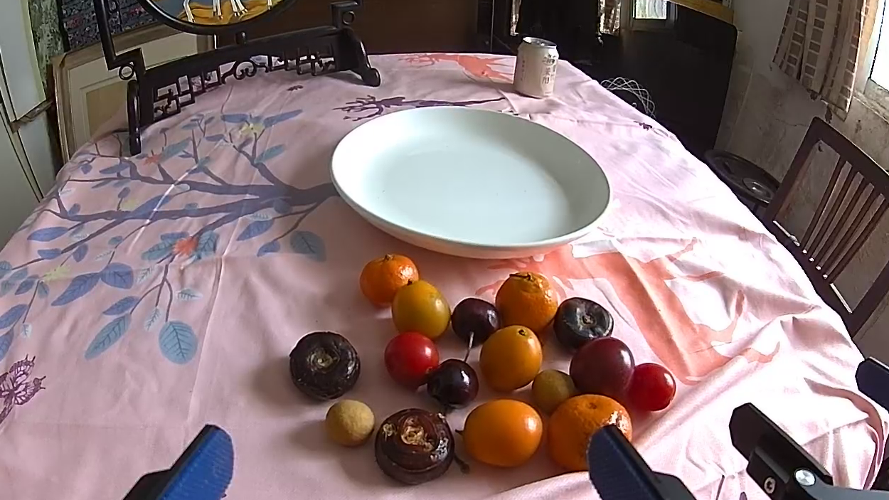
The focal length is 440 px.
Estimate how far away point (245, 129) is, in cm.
49.9
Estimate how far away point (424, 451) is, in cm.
20.3
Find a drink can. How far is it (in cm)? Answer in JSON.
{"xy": [536, 65], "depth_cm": 57.0}
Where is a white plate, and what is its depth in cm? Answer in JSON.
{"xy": [477, 183], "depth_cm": 39.9}
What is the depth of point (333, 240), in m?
0.344
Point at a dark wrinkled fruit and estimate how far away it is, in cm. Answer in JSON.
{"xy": [323, 360], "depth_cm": 24.1}
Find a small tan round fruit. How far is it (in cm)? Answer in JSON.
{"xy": [350, 421], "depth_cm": 21.5}
